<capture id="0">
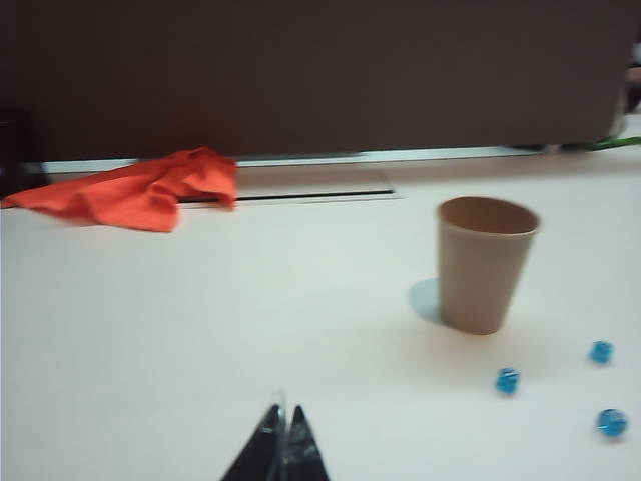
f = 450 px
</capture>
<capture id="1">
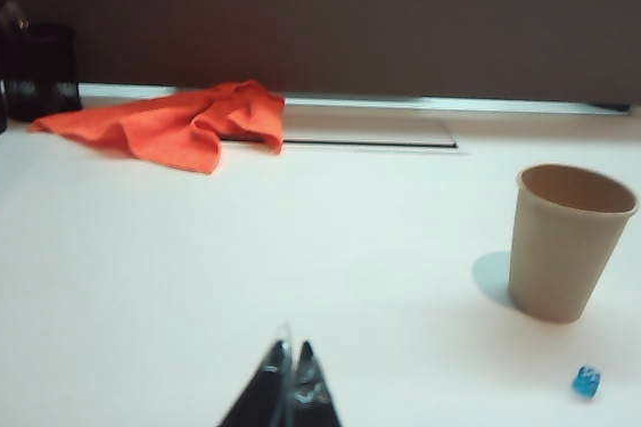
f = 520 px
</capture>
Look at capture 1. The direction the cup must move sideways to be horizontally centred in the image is left.
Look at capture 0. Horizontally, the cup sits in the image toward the right.
